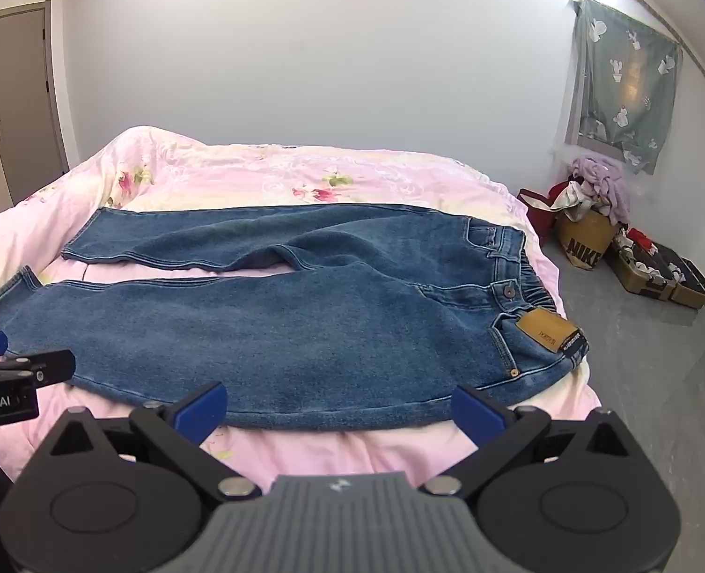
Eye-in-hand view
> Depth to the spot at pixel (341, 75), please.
It's roughly 1677 mm from the lens.
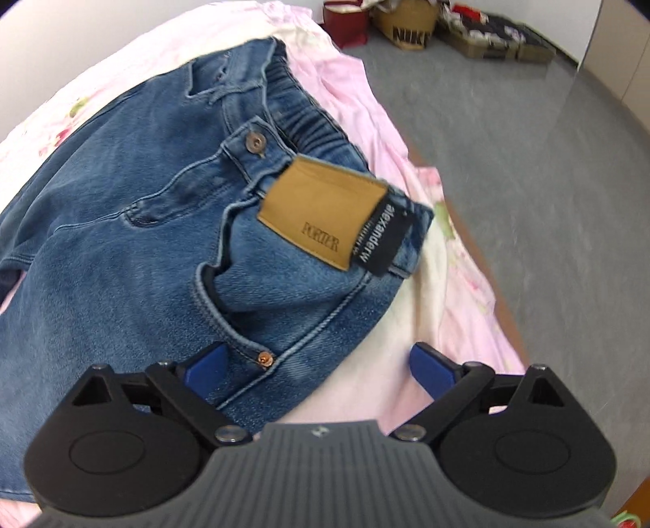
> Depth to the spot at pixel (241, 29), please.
It's roughly 342 mm from the lens.
